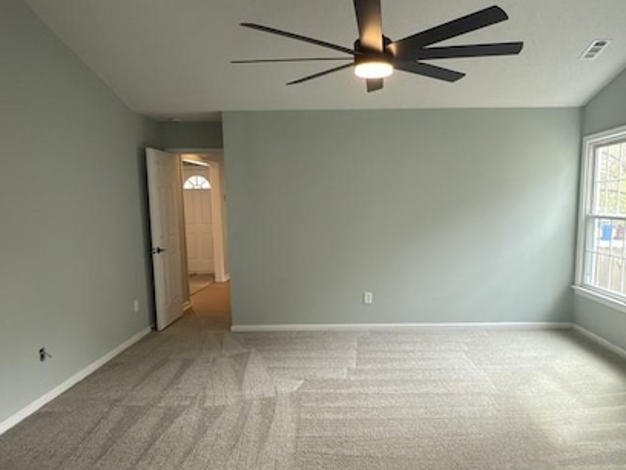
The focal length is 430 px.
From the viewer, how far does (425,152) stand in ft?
15.5

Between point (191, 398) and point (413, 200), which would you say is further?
point (413, 200)

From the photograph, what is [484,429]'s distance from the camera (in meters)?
2.61

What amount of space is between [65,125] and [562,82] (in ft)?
14.6

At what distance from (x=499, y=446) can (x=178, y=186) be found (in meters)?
4.90

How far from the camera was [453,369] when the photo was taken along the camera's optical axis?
3.62 meters

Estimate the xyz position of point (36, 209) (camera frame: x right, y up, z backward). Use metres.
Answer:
(-2.00, 0.16, -3.33)

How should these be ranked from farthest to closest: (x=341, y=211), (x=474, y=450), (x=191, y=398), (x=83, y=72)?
(x=341, y=211) → (x=83, y=72) → (x=191, y=398) → (x=474, y=450)

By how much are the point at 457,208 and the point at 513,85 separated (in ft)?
4.34

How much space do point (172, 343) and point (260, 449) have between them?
7.95 ft

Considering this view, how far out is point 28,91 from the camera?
3.34 m

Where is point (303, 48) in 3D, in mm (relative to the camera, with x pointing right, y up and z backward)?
(-59, 1493, -3634)

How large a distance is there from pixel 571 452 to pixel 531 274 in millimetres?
2690

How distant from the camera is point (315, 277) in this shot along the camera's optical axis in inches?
193

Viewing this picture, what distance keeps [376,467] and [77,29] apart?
383cm

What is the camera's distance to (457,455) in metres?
2.34

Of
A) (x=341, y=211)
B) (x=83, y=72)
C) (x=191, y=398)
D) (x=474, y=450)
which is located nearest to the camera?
(x=474, y=450)

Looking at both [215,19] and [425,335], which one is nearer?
[215,19]

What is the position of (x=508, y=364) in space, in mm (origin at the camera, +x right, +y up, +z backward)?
(1781, -1180, -3666)

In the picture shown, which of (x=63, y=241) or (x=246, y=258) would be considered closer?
(x=63, y=241)

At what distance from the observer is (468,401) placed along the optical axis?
300cm

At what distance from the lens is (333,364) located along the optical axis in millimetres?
3826

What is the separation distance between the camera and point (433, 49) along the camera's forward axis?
7.57ft
